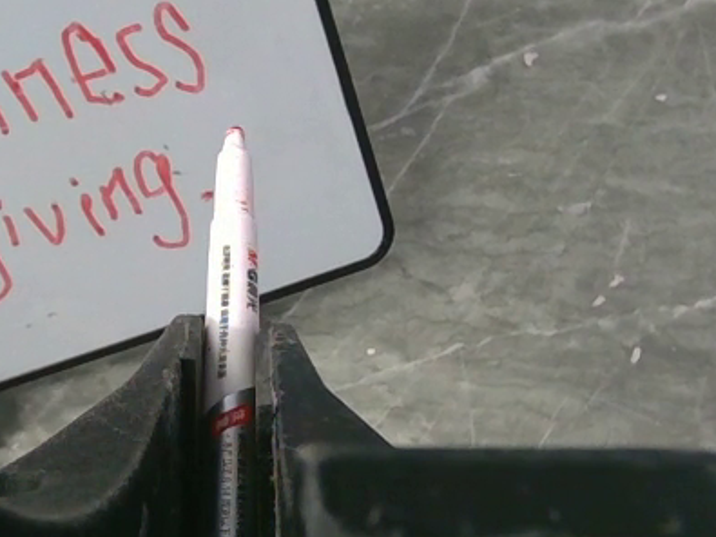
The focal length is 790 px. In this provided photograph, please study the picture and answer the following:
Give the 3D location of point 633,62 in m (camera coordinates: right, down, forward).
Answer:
(0.158, -0.120, 0.470)

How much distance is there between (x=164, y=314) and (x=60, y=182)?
0.087 meters

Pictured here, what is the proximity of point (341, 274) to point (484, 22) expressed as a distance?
0.198m

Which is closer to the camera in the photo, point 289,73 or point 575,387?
point 289,73

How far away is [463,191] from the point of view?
449 millimetres

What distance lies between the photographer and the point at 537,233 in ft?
1.424

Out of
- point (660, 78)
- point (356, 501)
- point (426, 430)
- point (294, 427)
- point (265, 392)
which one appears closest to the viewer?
point (356, 501)

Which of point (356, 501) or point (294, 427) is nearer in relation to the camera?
point (356, 501)

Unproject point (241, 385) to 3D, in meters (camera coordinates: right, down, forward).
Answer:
(-0.019, 0.019, 0.129)

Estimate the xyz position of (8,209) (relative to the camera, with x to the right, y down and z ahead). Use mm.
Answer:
(-167, -28, 358)

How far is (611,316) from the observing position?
0.411 m

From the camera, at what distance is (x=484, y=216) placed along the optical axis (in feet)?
1.446

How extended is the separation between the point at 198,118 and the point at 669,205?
0.822 feet

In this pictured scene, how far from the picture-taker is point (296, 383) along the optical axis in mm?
110

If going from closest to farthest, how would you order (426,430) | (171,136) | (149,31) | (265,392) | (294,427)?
1. (294,427)
2. (265,392)
3. (149,31)
4. (171,136)
5. (426,430)

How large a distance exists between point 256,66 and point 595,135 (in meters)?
0.206

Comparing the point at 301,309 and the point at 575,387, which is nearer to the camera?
the point at 575,387

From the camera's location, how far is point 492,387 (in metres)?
0.403

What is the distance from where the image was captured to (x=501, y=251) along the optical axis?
1.415ft

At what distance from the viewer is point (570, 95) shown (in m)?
0.467

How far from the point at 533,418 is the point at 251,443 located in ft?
0.966

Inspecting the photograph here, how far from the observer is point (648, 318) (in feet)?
1.340

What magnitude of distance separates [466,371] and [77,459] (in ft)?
1.106
